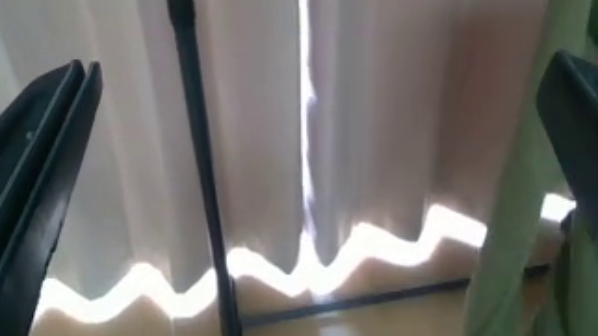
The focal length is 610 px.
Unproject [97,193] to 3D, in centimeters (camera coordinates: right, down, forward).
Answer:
(-33.3, 4.2, 100.9)

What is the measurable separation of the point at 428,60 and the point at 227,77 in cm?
29.6

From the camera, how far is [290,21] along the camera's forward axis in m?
0.793

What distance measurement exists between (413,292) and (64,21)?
798 mm

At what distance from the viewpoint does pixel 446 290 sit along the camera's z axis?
3.942 feet

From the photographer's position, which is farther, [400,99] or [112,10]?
[400,99]

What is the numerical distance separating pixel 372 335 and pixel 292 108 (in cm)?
47.9

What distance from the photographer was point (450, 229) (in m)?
1.238

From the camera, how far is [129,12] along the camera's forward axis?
763 millimetres

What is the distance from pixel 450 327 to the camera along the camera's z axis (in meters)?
1.154

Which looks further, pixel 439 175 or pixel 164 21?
pixel 439 175

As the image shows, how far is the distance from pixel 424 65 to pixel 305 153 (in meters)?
0.231

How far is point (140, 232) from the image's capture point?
1.133m

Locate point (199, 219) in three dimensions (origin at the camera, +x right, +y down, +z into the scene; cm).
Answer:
(-17.5, 9.0, 108.8)

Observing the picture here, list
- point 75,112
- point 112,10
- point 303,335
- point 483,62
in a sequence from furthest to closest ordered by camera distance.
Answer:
point 303,335
point 483,62
point 112,10
point 75,112

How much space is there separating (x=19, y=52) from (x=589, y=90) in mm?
747

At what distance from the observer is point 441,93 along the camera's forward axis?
955 millimetres

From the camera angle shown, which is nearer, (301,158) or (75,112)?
(75,112)

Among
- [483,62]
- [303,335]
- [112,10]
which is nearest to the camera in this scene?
[112,10]

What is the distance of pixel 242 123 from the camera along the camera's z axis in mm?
948

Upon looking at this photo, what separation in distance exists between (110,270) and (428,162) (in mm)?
622

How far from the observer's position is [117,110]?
891mm

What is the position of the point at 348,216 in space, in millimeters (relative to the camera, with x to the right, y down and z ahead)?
(90, 87, 1144)
